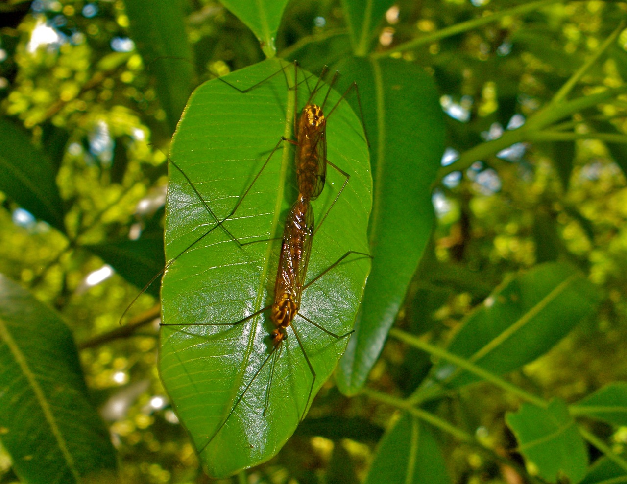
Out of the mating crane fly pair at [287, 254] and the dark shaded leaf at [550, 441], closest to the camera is the mating crane fly pair.
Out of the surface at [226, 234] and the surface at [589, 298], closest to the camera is the surface at [226, 234].
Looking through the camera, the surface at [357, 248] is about 10.0 centimetres away.
